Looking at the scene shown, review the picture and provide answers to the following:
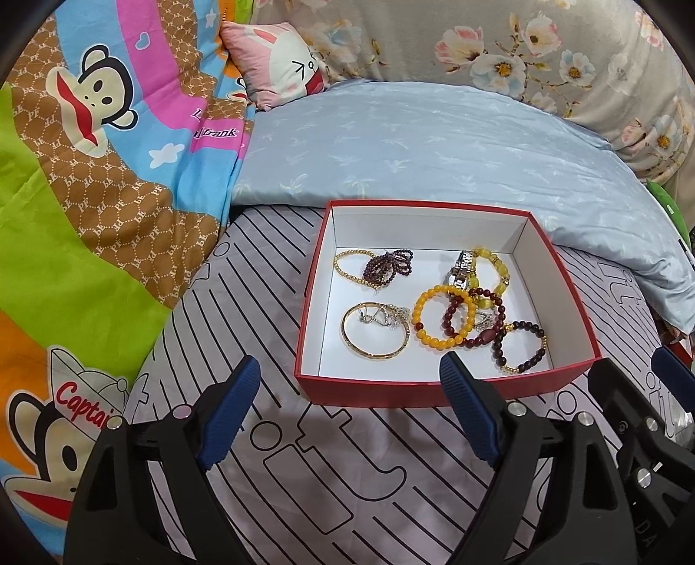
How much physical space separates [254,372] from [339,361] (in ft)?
0.399

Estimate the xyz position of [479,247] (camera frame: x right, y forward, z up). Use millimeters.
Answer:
(155, 285, 41)

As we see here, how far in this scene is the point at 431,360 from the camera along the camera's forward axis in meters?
0.211

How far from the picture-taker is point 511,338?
21.6cm

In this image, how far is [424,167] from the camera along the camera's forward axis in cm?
35.8

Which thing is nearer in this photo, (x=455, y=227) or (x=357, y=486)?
(x=357, y=486)

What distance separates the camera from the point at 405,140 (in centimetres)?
42.7

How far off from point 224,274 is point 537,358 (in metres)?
0.340

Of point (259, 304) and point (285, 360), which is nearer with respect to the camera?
point (285, 360)

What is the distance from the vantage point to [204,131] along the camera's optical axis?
1.315 feet

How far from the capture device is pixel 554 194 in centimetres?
32.2

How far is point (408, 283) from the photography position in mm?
266

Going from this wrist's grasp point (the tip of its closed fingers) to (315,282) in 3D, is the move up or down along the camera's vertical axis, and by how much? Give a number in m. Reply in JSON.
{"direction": "up", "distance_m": 0.035}

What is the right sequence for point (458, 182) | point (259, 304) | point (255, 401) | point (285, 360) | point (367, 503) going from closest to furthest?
point (367, 503) → point (255, 401) → point (285, 360) → point (259, 304) → point (458, 182)

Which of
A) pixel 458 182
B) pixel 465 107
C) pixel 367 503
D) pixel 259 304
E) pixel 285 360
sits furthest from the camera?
pixel 465 107

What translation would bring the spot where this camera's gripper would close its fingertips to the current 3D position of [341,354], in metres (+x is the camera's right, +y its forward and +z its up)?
(-0.005, 0.089, -0.026)

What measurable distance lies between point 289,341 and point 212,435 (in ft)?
0.557

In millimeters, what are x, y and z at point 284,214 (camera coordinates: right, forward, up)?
(-86, 351, 94)

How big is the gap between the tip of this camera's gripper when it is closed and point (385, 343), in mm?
101

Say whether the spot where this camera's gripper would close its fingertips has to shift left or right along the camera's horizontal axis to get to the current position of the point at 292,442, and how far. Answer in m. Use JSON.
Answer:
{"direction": "left", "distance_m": 0.041}

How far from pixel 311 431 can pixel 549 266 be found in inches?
10.38

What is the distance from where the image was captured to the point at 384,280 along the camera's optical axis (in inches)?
10.65

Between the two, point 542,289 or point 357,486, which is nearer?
point 357,486

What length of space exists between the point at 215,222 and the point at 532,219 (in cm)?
40.1

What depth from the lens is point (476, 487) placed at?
138 mm

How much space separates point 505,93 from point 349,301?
1.051 meters

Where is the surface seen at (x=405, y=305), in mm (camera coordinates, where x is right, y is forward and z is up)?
(54, 249, -22)
